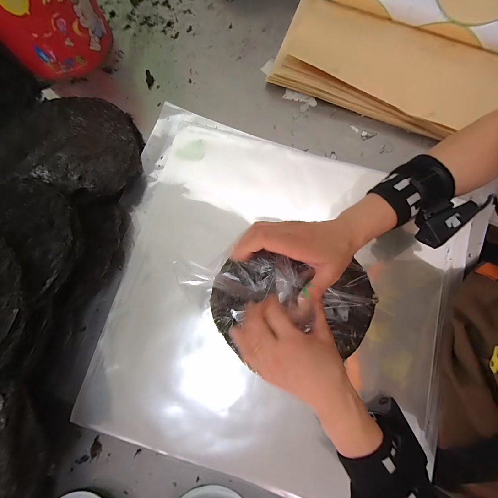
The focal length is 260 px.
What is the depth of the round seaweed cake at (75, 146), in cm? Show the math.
Endpoints: (21, 162), (141, 162)
Physical size ≈ 18.3 cm
Size in the image = 141 − 21 = 120 px
Depth = focal length × physical size ÷ size in the image = 260 × 18.3 ÷ 120 = 39.6 cm
